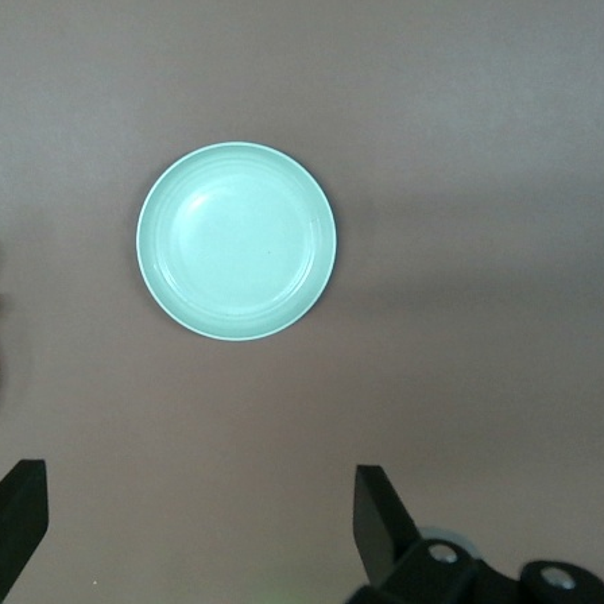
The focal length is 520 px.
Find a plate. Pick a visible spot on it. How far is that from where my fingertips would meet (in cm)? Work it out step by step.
Where the fingertips would meet: at (202, 494), depth ≈ 16.4 cm
Plate: at (235, 224), depth ≈ 53.8 cm
Ahead = object depth - fingertip depth = 53.8 - 16.4 = 37.4 cm
Right of the fingertips ≈ 1.1 cm
Down from the fingertips ≈ -13.7 cm
Straight-line distance = √(ahead² + right² + down²) = √(37.4² + 1.1² + (-13.7)²) = 39.8 cm
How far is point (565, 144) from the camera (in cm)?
52.5
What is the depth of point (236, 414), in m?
0.592
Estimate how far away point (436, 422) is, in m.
0.594
